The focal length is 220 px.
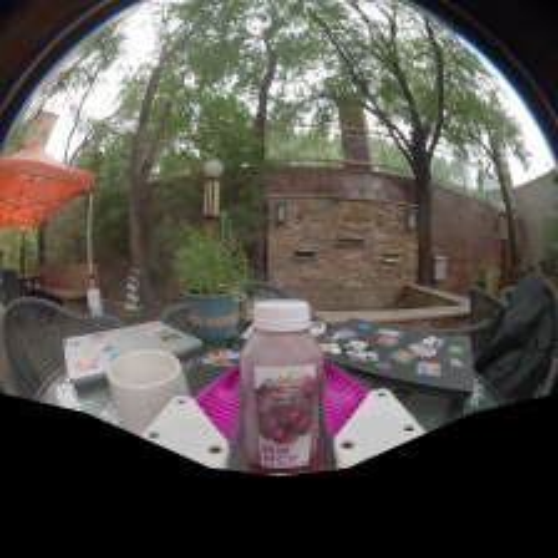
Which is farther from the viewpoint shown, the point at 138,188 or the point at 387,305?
the point at 387,305

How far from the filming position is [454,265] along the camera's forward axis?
10.133 ft

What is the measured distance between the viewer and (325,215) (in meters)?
3.111

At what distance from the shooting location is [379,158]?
298.2cm

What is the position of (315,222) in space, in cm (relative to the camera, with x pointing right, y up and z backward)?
(51.3, 81.1, -312.6)

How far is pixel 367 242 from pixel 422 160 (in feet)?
6.352

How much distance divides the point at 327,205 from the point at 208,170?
5.847 feet

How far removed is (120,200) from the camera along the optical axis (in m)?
2.640

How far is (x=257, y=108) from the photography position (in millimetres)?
2748

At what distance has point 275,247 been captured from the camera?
316.8 cm

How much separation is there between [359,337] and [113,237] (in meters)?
3.836

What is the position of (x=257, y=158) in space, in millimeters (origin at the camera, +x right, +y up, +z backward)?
(-328, 1738, -2816)

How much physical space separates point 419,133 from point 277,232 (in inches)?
127.92

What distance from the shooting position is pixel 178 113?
263.3cm

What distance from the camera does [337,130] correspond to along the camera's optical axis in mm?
2918

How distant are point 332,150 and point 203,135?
6.801 feet

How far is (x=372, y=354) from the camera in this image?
0.995ft

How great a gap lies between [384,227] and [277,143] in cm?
215.7

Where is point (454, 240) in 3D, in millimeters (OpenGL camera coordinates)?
(3276, 703, -3040)
